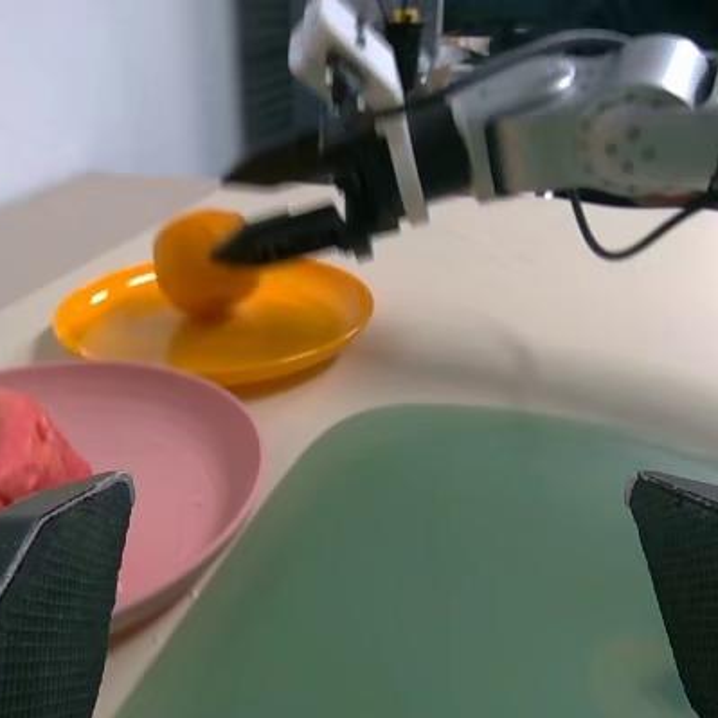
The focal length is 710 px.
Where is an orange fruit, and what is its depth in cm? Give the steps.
Position in the image: (202, 287)
Opposite edges: (189, 212), (219, 316)
Size in pixels = √((219 − 189)² + (316 − 212)²) = 108 px
Physical size ≈ 6.7 cm
Distance from the camera = focal length × physical size ÷ size in pixels = 710 × 6.7 ÷ 108 = 44.0 cm
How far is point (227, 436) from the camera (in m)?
0.321
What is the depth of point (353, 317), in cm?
44.2
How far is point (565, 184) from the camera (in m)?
0.330
